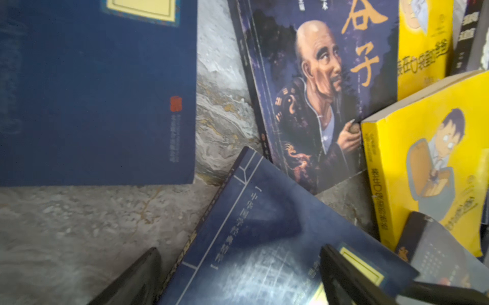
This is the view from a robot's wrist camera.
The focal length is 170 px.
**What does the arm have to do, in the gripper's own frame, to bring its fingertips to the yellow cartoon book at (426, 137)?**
167 mm right; 33 mm up; 81 mm forward

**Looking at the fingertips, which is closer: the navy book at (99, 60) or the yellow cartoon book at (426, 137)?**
the navy book

